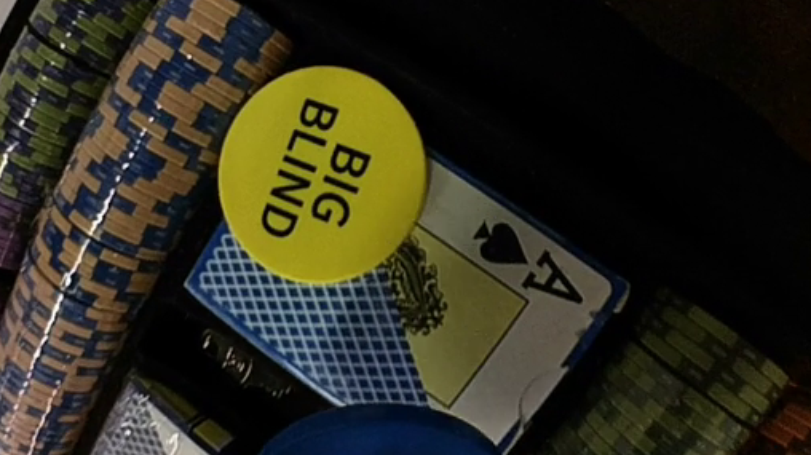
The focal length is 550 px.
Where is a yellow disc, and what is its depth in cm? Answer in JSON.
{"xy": [321, 174], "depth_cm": 12.2}
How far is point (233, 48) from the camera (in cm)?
11.9
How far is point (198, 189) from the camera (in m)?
0.132
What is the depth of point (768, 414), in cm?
10.1
